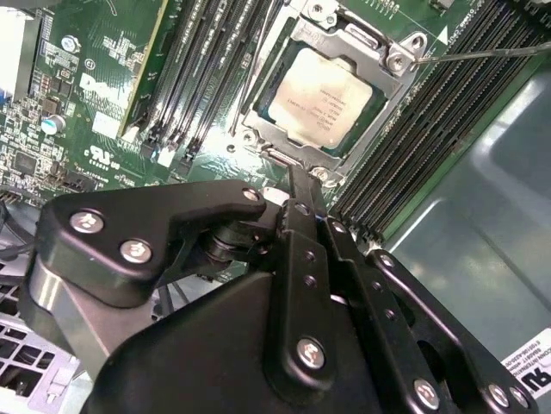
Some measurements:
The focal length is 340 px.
camera proximity the socket located at (398, 60) vs the spot at (327, 362): spot at (327, 362)
the cpu located at (331, 97) z distance from camera (m): 0.174
the spot at (318, 272) camera depth (m): 0.091
the spot at (170, 122) range from camera (m): 0.185
how much farther the spot at (121, 27) is than the spot at (398, 379) (m): 0.096
